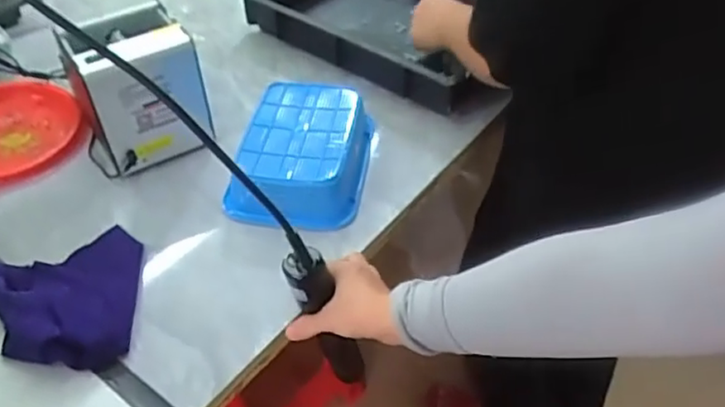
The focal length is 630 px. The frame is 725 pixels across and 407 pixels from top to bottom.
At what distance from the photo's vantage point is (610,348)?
1.308ft

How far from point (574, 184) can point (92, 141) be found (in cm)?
58.0

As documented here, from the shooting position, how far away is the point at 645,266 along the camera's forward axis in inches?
14.90

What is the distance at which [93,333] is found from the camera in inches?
21.47

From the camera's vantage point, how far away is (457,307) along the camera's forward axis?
46.8 centimetres

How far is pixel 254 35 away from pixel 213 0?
13.3 centimetres

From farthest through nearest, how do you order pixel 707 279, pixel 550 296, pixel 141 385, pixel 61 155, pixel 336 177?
pixel 61 155 → pixel 336 177 → pixel 141 385 → pixel 550 296 → pixel 707 279

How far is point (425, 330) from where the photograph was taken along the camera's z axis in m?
0.484

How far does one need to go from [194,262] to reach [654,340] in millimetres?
419

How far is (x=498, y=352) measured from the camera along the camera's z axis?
462 mm

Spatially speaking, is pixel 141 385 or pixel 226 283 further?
pixel 226 283

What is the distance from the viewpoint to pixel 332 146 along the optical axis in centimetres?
70.0

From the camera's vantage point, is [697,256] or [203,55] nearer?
[697,256]

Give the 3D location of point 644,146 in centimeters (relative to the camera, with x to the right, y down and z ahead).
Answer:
(31.6, -6.4, 72.1)

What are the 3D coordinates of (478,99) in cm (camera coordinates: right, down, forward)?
(14.3, -12.8, 78.8)

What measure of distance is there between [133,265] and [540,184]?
0.475 meters

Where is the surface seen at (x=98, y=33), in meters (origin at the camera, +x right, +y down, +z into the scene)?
(-0.297, -0.190, 0.704)

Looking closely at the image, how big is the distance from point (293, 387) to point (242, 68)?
1.964 feet

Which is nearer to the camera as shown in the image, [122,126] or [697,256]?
[697,256]

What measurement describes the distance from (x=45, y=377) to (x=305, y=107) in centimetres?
38.8

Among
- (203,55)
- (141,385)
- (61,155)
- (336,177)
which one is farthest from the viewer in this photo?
(203,55)

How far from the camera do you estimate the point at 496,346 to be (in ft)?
1.510

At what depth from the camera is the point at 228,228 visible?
667 mm
